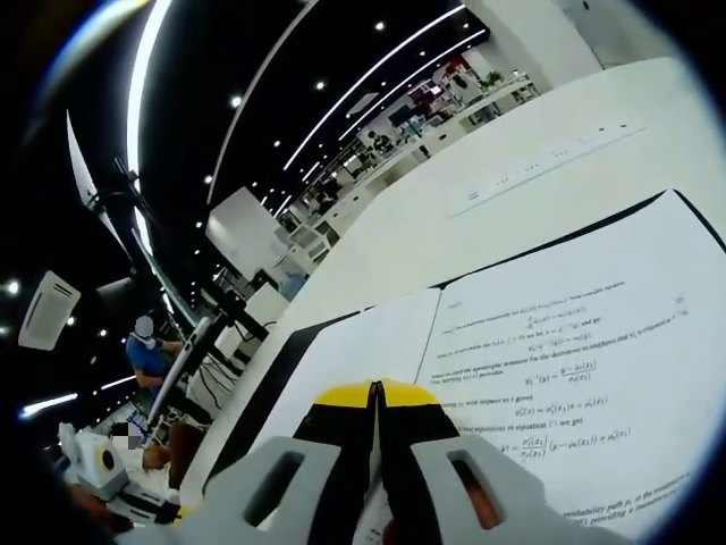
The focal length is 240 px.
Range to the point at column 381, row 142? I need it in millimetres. 5022 millimetres.
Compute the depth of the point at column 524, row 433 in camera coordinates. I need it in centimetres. 6.0 centimetres.
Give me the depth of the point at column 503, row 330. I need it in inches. 4.1 inches.
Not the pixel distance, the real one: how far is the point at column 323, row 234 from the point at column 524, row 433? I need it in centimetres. 317.2 centimetres.
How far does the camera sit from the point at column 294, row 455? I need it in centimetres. 5.1 centimetres.
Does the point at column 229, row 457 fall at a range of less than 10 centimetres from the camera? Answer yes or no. No.
